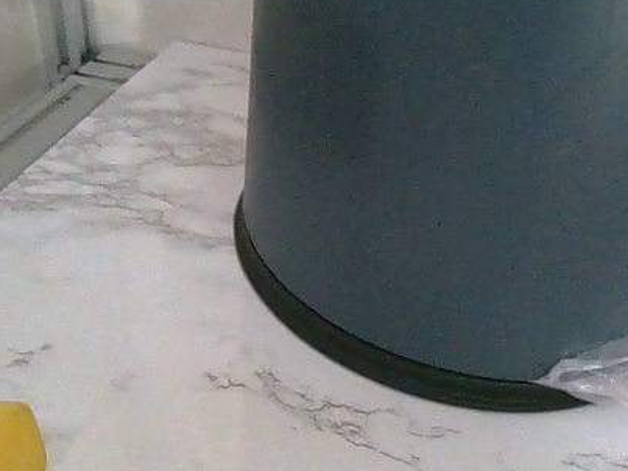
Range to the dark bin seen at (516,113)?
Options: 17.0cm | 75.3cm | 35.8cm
17.0cm
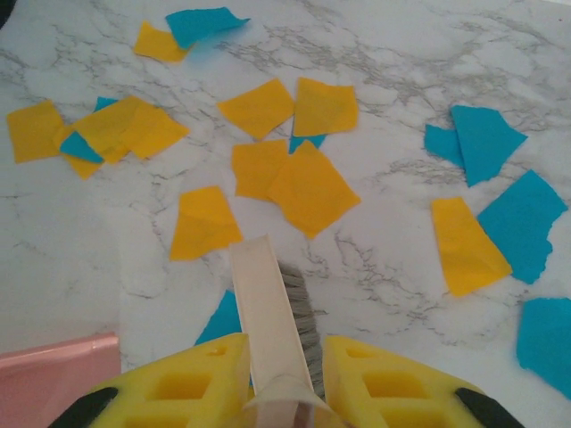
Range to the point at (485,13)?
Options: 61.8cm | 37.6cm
37.6cm
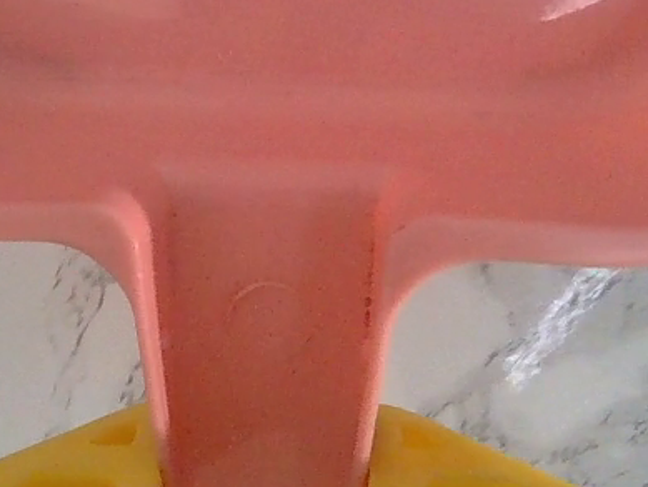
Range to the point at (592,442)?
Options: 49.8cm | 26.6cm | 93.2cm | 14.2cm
14.2cm
